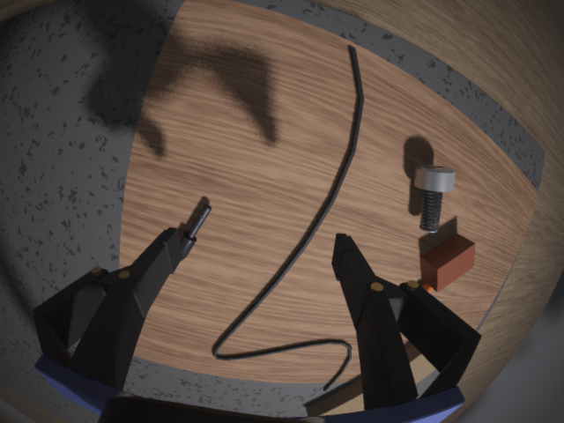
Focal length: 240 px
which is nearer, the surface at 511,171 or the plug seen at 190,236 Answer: The plug seen at 190,236
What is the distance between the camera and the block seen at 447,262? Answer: 20.4 cm
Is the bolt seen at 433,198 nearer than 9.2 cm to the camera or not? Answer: No
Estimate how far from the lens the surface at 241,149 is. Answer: 17.6 cm
